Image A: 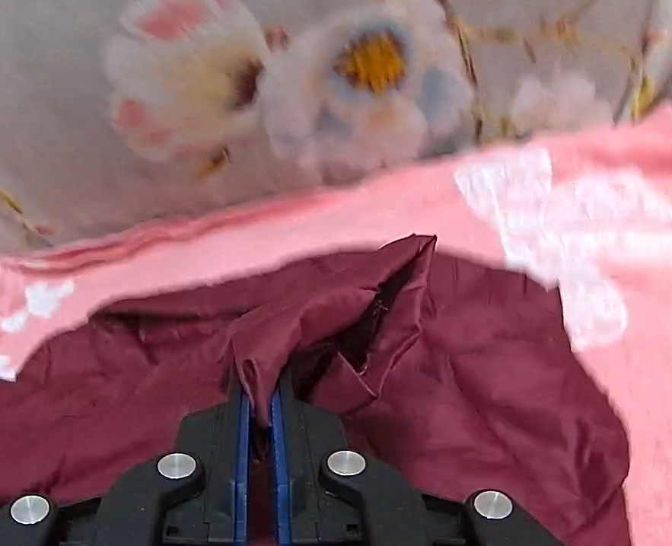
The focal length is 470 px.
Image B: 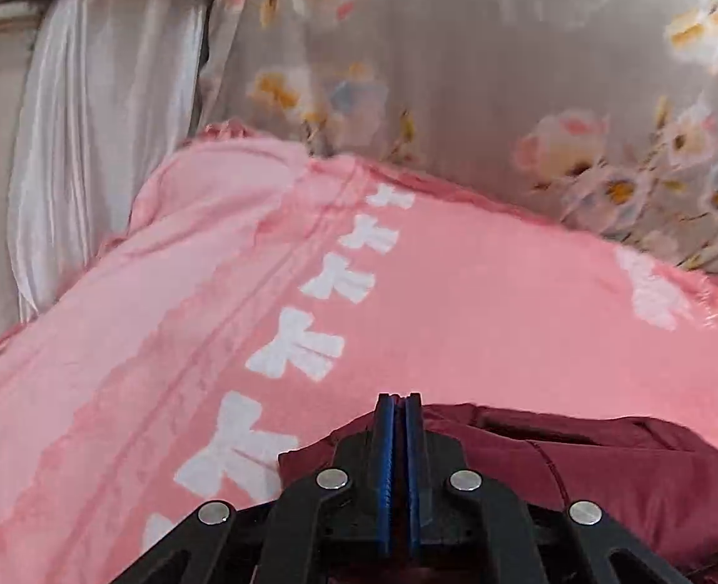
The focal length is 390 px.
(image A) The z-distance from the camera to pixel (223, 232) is 53.1cm.
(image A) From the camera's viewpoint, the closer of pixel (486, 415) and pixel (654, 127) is pixel (486, 415).
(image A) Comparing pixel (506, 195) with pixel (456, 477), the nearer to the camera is pixel (456, 477).
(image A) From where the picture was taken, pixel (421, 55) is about 42.9cm away.
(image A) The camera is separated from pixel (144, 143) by 44.5cm.
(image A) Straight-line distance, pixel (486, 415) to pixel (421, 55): 34.4cm.
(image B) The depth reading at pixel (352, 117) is 74.2cm.
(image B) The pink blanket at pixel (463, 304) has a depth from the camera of 55.1cm.
